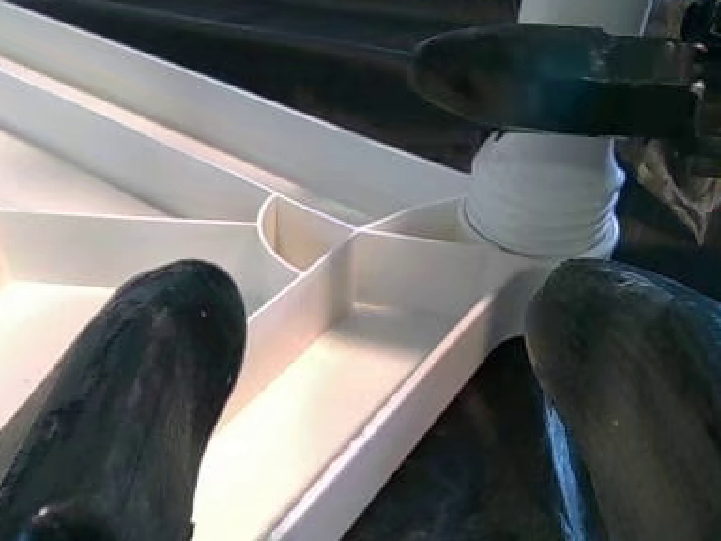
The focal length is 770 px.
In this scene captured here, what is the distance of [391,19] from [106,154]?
0.760 ft

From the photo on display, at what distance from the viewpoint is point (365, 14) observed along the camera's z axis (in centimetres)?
46.6

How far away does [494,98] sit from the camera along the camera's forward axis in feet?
0.65

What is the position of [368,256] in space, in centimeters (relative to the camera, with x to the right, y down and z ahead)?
(0.3, -0.4, 23.7)

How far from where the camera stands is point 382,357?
226 mm

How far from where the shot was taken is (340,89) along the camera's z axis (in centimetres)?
37.5

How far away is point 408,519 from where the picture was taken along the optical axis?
0.662 ft

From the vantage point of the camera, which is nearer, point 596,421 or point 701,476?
point 701,476

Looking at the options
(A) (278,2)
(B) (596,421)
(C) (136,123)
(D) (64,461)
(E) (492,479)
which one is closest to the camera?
(D) (64,461)

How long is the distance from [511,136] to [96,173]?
0.16m

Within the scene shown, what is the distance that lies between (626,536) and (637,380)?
16mm

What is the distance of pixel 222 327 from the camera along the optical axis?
92 mm

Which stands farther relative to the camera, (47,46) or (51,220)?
(47,46)

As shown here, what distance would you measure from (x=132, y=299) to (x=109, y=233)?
164 mm

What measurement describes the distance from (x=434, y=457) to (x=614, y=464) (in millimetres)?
135

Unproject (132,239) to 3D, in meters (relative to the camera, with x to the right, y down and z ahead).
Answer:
(-0.072, -0.010, 0.238)

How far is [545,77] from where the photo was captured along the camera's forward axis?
19.1 cm

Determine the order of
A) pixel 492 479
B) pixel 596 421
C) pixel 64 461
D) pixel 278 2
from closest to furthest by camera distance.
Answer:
pixel 64 461 → pixel 596 421 → pixel 492 479 → pixel 278 2

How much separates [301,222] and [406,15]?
0.26m

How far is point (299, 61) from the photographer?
1.265ft

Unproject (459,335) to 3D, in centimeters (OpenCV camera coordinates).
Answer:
(2.7, 1.8, 21.0)

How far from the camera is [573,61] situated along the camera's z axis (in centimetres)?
19.0

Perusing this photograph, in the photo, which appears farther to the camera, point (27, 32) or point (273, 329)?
point (27, 32)
